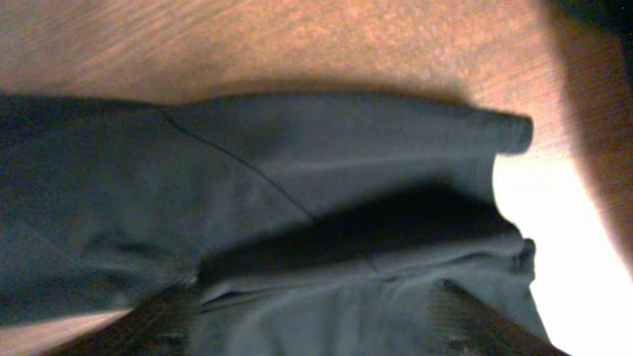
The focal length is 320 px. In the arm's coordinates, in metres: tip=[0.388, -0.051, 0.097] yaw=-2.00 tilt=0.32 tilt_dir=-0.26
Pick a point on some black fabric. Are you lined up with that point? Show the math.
Black fabric: at (307, 199)
Where the gripper would land: (324, 214)
Offset right in the picture: about -0.011 m
Offset up in the picture: about 0.010 m
Picture right, in the arm's axes = (cos(yaw), sin(yaw)) = (cos(-2.00), sin(-2.00)) = (-0.416, -0.909)
Picture up, in the arm's axes = (-sin(yaw), cos(yaw)) = (0.909, -0.416)
Move = offset right * picture right + offset up * picture up = -0.011 * (-0.416, -0.909) + 0.010 * (0.909, -0.416) = (0.014, 0.006) m
Target = tip + move = (0.388, -0.051) + (0.014, 0.006) = (0.402, -0.045) m
Distance to move = sqrt(0.014^2 + 0.006^2) = 0.015 m
Lined up (within 0.02 m)? 0.015 < 0.02, so yes
